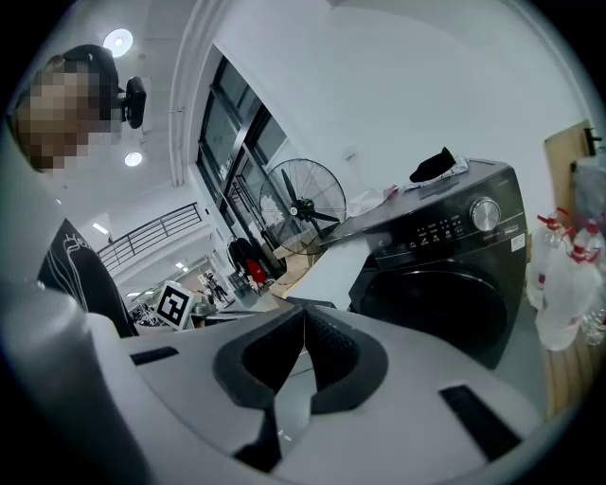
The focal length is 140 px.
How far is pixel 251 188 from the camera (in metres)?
2.648

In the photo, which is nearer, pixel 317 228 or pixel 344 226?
pixel 344 226

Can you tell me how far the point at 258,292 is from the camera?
10.612 feet

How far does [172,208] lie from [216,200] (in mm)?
2161

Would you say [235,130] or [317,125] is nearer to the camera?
[317,125]

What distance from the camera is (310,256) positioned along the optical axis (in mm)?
1604

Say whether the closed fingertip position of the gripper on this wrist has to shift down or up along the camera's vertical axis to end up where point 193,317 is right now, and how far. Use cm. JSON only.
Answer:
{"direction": "down", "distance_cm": 7.4}

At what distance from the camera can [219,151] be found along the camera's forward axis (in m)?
2.930

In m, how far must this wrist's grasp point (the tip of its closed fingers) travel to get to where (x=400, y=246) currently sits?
0.328

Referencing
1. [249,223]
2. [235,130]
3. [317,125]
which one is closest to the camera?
[317,125]

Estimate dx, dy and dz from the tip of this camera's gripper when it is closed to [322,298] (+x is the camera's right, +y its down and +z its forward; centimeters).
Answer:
(4.5, 7.1, 17.5)

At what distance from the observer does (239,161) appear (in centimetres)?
238.6

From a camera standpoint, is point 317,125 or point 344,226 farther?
point 317,125

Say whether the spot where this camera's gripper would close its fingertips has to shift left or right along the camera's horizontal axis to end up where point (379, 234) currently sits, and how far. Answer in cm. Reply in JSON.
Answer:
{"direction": "right", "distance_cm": 20.4}

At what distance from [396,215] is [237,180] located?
3.065 meters

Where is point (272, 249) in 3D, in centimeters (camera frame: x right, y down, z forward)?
(-66.8, 22.4, 295.2)

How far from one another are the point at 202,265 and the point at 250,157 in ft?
15.259

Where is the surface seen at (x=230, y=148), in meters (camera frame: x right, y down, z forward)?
(-1.581, -1.953, 2.580)

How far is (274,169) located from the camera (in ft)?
3.556

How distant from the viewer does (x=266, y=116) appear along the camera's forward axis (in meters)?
1.661

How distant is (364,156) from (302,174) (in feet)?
1.580

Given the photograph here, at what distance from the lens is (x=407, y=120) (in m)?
0.620

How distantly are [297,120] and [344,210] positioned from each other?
36.49 inches

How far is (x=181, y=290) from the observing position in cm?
18.5

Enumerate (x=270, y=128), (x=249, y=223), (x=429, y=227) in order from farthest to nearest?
(x=249, y=223)
(x=270, y=128)
(x=429, y=227)

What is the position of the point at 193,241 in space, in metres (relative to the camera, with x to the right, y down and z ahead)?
(-3.985, 0.078, 4.421)

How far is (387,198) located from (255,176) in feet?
7.985
